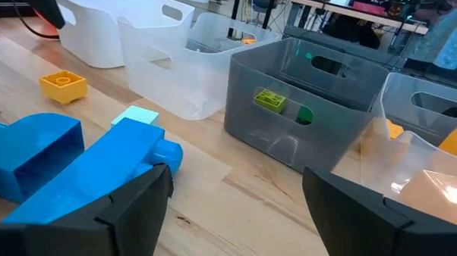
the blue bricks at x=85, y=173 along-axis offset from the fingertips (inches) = 1.6
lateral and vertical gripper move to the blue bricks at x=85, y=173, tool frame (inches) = left 3.6 / down 0.9
